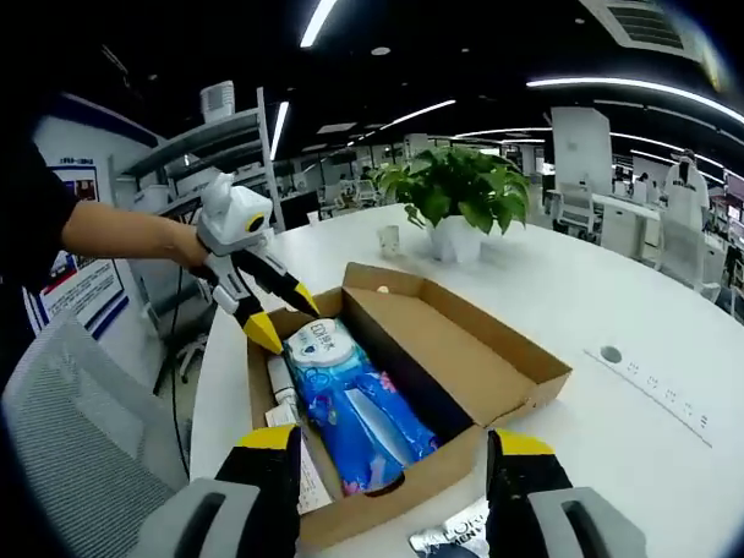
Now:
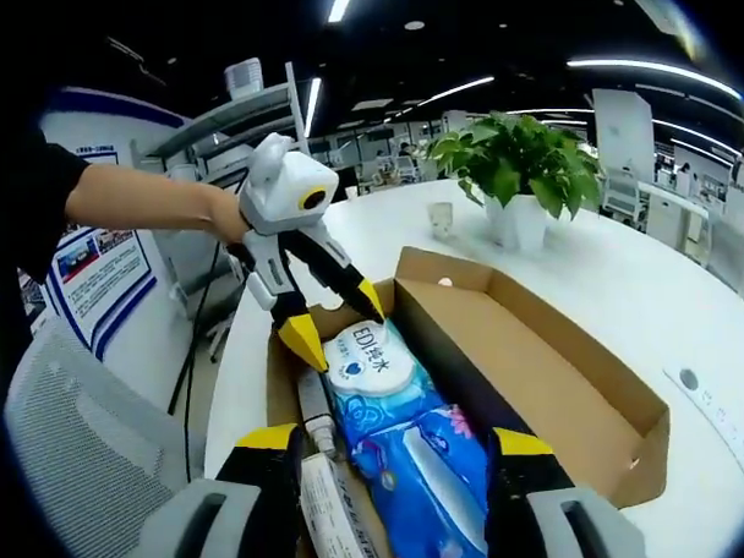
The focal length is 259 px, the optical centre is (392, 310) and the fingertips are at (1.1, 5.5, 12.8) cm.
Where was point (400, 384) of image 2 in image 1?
[343, 357]
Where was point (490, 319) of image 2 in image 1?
[419, 316]
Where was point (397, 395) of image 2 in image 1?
[341, 365]
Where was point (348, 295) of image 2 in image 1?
[288, 297]
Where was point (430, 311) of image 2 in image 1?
[369, 311]
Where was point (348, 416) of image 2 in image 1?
[306, 381]
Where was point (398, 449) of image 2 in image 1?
[340, 395]
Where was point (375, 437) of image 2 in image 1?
[324, 391]
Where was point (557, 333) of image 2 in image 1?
[476, 324]
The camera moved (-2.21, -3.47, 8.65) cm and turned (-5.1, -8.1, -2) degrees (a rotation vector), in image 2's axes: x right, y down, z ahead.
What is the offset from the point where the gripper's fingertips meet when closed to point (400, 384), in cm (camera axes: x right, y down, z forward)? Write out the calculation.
In image 1: (343, 357)
Lens distortion: small
Corrected for the turn = (343, 357) rotated by (5.1, 8.1, 2) degrees = (379, 332)
Shift in y = 332 − 384 = -52 px
Pixels from centre = 332 − 310 = 22 px
Depth = (focal length × move down − pixels from centre × move ahead) / shift = (259 × (-3.47) − 22 × 8.65) / (-52) = (-898.73 − 190.3) / (-52) = -1089.03 / (-52) = 20.9 cm
Right of the camera ≈ 0.6 cm
Down from the camera ≈ 6.2 cm
Offset = (right, down, depth) − fingertips = (0.6, 6.2, 20.9) − (1.1, 5.5, 12.8) = (-0.5, 0.7, 8.1) cm
Between the fingers? no
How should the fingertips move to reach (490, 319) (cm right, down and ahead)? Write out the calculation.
In image 1: (419, 316)
Lens distortion: too large to triangulate
Estimated depth ≈ 26.9 cm
Right of the camera ≈ 10.6 cm
Down from the camera ≈ 1.0 cm
Offset = (right, down, depth) − fingertips = (10.6, 1.0, 26.9) − (1.1, 5.5, 12.8) = (9.5, -4.5, 14.1) cm
Between the fingers? no
